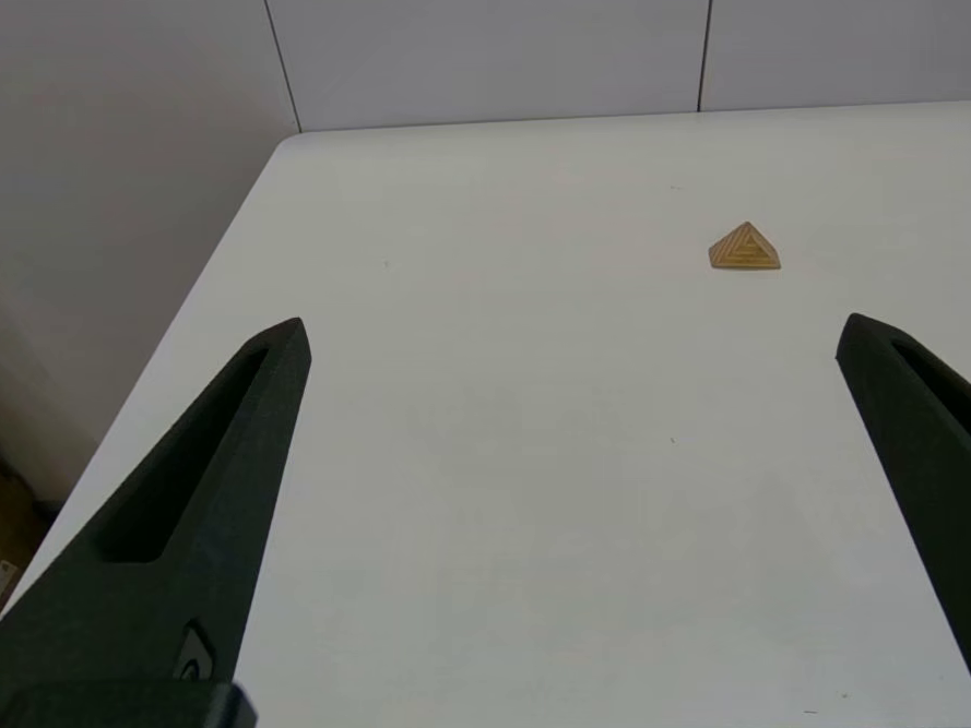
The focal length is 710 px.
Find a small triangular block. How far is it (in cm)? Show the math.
Pixel: (743, 251)
Edges: (712, 245), (771, 245)
Span in the image = 771 - 712 = 59 px
Real span: about 4.0 cm
Distance from the camera = focal length * real span / span in the image = 710 * 4.0 / 59 = 48.1 cm
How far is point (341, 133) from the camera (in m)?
0.696
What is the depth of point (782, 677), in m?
0.282
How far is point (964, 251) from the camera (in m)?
0.503
